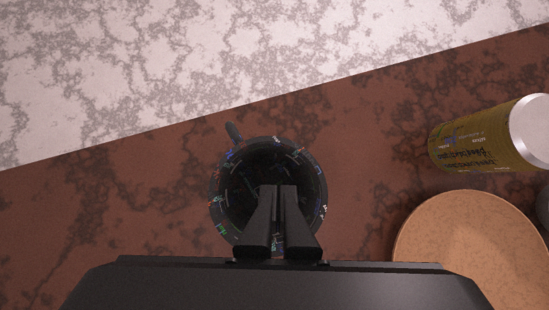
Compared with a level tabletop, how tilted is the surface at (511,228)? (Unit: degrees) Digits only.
38

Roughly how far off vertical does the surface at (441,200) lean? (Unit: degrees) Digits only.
52

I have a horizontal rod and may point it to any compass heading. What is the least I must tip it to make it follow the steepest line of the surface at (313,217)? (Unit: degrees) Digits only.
89

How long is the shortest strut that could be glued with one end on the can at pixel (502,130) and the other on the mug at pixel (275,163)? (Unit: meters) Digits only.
0.18

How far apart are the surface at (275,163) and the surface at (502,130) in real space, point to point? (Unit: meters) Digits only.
0.24

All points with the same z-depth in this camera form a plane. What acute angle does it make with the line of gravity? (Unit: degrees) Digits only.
83

